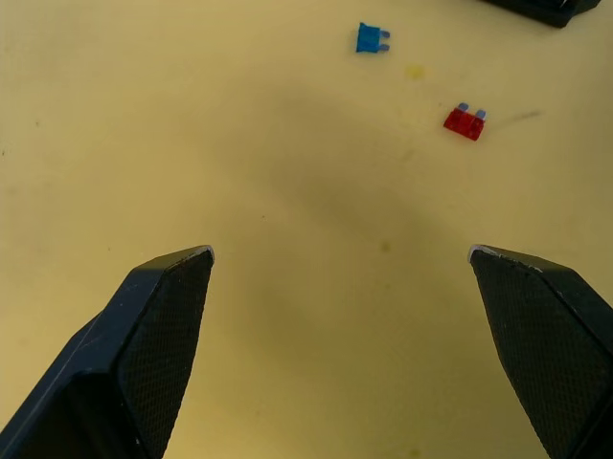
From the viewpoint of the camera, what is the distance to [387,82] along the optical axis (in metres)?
0.210

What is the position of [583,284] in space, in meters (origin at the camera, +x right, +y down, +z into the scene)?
(0.053, 0.012, 0.071)

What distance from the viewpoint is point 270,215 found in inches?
6.97

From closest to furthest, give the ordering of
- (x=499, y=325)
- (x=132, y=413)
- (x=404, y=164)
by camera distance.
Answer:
(x=132, y=413) → (x=499, y=325) → (x=404, y=164)

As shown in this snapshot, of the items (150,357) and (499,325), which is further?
(499,325)

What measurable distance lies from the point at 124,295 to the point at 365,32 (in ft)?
0.660

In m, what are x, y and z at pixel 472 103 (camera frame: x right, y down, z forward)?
(0.088, -0.063, 0.201)

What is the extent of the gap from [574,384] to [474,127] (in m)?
0.155

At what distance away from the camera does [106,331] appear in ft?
0.198

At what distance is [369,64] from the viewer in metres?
0.216

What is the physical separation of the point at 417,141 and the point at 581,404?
152 mm

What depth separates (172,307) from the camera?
74 millimetres

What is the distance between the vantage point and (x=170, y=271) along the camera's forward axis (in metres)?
0.075

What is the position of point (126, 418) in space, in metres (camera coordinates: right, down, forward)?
(-0.028, 0.031, 0.058)

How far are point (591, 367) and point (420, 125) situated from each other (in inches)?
6.20

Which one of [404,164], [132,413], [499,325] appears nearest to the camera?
[132,413]

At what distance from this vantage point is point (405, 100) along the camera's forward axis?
20.5cm

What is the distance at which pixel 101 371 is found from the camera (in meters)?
0.054

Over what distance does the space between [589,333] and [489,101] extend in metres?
0.170

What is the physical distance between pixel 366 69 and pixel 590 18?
0.131 meters

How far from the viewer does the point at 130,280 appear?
0.071 m

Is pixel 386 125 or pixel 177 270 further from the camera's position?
pixel 386 125
